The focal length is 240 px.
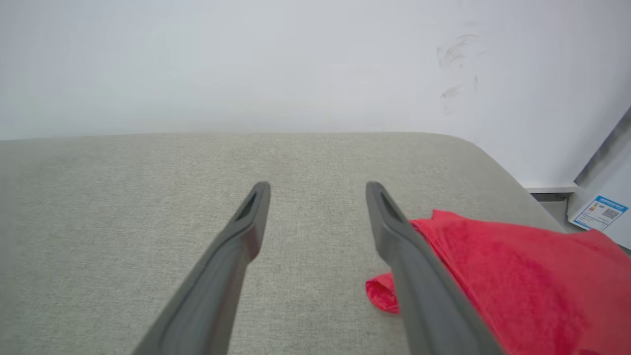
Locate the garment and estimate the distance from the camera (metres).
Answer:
(517, 276), 0.178 metres

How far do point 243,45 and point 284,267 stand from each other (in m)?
0.476

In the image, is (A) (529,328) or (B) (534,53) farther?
(B) (534,53)

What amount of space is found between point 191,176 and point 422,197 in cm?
29.9

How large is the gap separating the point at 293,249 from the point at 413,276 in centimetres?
17.8

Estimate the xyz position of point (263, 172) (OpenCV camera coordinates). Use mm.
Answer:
(-69, -3, 328)

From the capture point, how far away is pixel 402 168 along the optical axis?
34.4 centimetres

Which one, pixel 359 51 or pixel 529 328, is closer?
pixel 529 328

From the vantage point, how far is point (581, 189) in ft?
2.325

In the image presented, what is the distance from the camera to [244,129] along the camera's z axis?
61.8 centimetres

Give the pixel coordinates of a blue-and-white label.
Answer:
(598, 212)

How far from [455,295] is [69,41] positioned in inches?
31.00

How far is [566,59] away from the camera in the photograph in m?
0.514

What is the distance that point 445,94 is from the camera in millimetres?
566

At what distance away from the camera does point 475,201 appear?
29.4 centimetres

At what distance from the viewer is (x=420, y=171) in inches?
13.39

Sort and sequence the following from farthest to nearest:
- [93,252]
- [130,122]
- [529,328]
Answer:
[130,122], [93,252], [529,328]

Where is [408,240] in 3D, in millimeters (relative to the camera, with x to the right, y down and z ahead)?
(30, 21, 76)

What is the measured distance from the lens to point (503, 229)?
0.207m
